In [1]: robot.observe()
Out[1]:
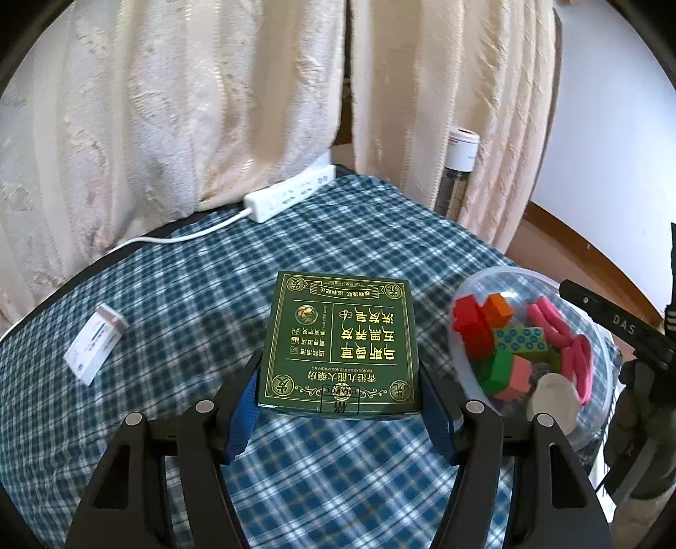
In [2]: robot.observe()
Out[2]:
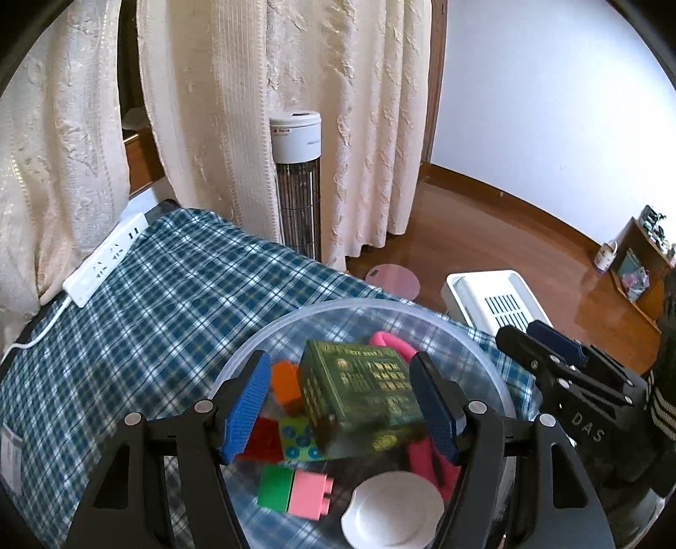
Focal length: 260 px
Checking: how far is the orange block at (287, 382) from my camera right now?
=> 172 millimeters
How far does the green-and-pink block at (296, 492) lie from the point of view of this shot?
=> 118 millimeters
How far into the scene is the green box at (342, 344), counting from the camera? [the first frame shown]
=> 106 millimeters
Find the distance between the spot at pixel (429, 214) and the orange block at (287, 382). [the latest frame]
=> 1861 millimeters
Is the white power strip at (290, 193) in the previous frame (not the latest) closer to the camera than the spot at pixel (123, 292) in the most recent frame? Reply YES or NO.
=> NO
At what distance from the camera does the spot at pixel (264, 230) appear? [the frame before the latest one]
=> 373 millimeters
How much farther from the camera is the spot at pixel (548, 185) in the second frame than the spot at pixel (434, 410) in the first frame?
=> 1545 millimeters
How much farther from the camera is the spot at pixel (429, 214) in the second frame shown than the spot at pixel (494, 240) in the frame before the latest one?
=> 480 millimeters
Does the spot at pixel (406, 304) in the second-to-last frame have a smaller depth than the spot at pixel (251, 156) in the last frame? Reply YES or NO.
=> YES
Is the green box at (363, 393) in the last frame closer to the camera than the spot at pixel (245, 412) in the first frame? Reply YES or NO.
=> NO
